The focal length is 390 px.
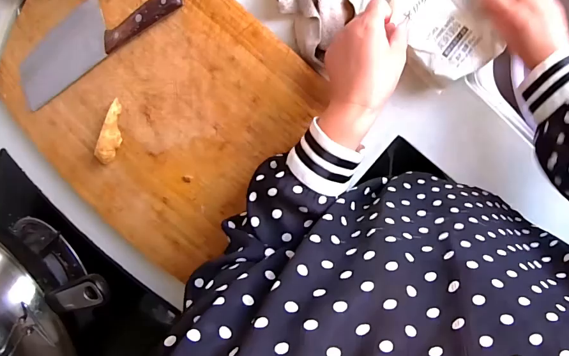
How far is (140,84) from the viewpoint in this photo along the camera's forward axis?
1.497 feet

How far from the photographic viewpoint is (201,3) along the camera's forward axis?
0.41 m

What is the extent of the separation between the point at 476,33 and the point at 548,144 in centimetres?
14.9

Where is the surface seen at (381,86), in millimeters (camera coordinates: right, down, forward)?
(87, -84, 344)

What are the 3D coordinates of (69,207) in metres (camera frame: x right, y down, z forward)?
(-0.378, 0.052, 0.604)

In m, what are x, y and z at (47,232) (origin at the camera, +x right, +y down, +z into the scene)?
(-0.423, 0.094, 0.588)

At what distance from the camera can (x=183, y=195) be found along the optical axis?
496 mm

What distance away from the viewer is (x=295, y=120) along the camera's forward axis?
1.457 feet

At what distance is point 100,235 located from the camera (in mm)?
603

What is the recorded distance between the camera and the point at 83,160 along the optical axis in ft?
1.67

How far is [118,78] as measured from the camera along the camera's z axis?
18.16 inches

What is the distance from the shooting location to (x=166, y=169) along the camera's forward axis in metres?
0.49

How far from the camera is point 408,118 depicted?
454 millimetres

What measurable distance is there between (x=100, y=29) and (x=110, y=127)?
122 millimetres
